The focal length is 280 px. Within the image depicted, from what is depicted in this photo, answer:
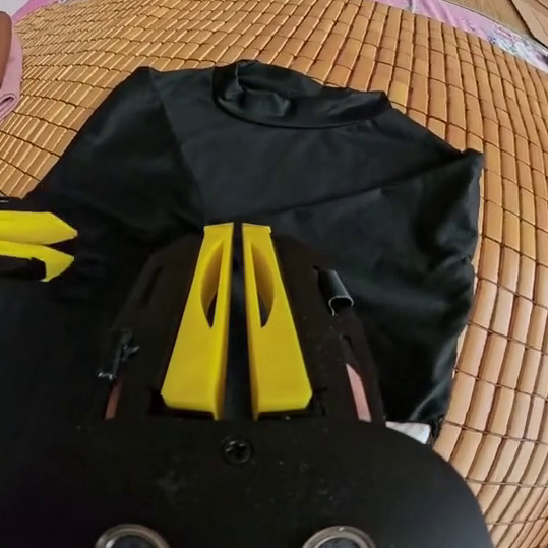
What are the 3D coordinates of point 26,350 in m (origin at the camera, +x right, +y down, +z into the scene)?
(-0.240, 0.088, 0.214)

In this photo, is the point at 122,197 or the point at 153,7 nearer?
the point at 122,197

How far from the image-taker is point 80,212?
0.253 meters

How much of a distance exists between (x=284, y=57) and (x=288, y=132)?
0.142 metres

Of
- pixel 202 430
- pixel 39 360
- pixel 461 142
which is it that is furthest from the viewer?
pixel 461 142

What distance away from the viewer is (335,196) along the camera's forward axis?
25.7 centimetres

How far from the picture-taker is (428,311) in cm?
21.8

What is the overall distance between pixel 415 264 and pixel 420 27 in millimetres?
436

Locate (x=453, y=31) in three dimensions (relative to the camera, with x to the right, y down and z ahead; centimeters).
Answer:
(35.1, -41.6, 34.0)

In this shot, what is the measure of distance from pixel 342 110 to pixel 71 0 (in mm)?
988

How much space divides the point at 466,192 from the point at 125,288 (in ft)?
1.051

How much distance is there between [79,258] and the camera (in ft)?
0.784

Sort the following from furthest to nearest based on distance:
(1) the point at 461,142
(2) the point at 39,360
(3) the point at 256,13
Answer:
(3) the point at 256,13
(1) the point at 461,142
(2) the point at 39,360

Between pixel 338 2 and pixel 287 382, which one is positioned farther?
pixel 338 2

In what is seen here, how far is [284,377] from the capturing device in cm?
6.8

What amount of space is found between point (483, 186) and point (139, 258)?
36.3 centimetres

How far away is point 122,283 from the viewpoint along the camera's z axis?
237mm

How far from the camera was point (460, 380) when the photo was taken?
0.701 ft

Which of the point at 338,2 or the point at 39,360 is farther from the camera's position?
the point at 338,2

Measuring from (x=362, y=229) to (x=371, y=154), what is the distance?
0.084m

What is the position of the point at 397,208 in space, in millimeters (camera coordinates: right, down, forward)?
(115, -56, 248)

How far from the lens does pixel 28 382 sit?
20.6 cm

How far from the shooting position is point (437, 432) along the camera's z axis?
0.633ft
